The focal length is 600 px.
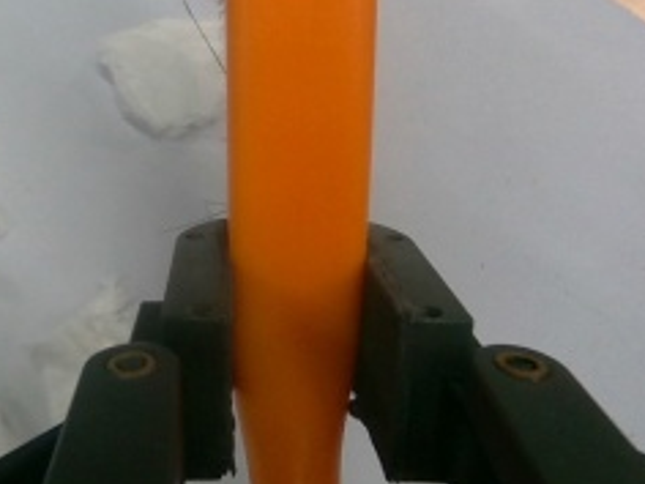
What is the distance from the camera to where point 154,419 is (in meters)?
0.06

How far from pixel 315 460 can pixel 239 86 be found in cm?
6.0

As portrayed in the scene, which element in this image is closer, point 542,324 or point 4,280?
point 4,280

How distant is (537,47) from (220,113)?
0.13m

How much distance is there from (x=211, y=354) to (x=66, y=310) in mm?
126

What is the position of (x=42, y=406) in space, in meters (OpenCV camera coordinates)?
(-0.086, 0.051, 0.172)

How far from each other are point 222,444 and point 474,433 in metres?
0.03

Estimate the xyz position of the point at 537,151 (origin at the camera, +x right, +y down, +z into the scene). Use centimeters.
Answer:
(7.6, -3.3, 22.8)

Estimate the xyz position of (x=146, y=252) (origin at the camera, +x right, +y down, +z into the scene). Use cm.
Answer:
(-5.9, 0.4, 19.2)

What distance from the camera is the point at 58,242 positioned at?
0.617 ft

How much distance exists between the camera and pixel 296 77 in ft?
0.28

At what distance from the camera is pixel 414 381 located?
79 mm

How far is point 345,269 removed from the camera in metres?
0.09

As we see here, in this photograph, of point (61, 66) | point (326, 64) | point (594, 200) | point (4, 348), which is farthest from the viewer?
point (594, 200)

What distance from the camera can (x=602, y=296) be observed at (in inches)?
8.51

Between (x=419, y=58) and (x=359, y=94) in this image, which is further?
(x=419, y=58)

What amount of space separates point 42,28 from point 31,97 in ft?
0.10

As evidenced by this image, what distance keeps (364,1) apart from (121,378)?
0.196 feet

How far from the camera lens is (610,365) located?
21.0 cm

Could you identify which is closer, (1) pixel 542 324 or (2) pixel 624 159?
(1) pixel 542 324

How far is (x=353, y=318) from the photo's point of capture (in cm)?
9.5

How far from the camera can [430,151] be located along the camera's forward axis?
0.724 ft

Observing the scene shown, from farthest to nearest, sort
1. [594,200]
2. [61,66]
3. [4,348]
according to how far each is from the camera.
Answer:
[594,200] → [61,66] → [4,348]
